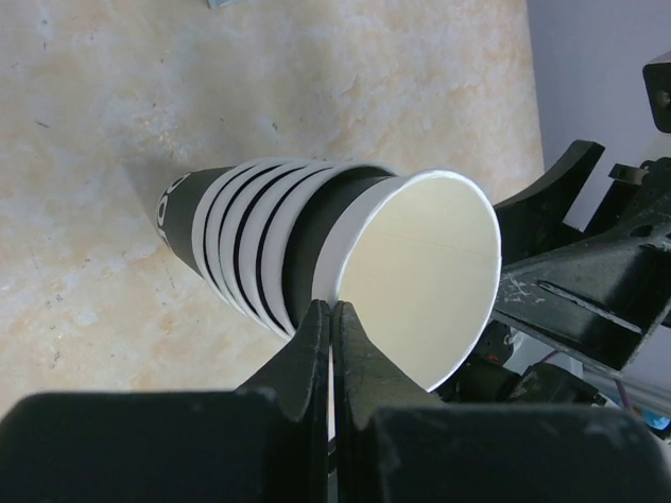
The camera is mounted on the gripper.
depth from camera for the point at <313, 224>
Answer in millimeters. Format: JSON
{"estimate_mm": 165}
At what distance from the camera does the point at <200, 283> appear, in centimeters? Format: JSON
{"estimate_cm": 34.4}
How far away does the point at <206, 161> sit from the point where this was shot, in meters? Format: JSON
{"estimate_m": 0.329}
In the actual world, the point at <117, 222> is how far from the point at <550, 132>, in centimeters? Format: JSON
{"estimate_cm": 54.9}
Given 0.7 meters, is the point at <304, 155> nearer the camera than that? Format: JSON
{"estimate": true}
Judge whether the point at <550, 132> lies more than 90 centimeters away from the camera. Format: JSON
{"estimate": false}
